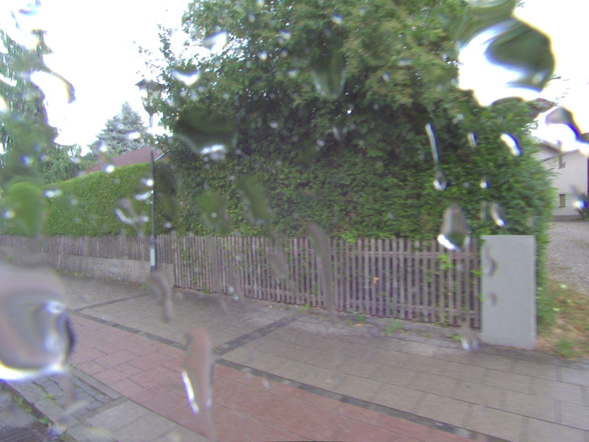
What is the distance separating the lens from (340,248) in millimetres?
4993

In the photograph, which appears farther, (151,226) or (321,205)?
(151,226)

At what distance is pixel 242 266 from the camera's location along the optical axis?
20.1 feet

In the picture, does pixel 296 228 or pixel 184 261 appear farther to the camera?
pixel 184 261

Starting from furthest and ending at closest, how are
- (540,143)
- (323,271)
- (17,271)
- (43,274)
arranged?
(17,271) > (43,274) > (323,271) > (540,143)

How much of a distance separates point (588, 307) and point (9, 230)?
63.1 ft

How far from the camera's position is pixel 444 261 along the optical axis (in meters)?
4.16

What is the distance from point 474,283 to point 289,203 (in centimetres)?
283

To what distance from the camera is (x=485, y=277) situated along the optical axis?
3.92 m

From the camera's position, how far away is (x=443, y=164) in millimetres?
4567

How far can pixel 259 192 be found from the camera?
6012mm

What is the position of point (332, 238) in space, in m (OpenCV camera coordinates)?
(0.56, 0.25, 5.22)

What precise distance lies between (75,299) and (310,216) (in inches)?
191

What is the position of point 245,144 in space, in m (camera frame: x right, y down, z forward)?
(-0.79, -1.19, 5.93)

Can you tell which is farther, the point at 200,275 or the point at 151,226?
the point at 151,226

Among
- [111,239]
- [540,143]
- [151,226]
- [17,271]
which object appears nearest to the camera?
[540,143]

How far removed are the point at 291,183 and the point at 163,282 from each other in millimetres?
3788

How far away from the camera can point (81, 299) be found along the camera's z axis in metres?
6.79

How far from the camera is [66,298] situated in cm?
688

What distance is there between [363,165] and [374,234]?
922 mm

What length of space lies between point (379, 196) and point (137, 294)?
4.99 meters

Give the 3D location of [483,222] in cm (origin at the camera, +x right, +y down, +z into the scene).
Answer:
(216, 2, 407)

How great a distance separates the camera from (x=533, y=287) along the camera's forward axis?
12.0 ft
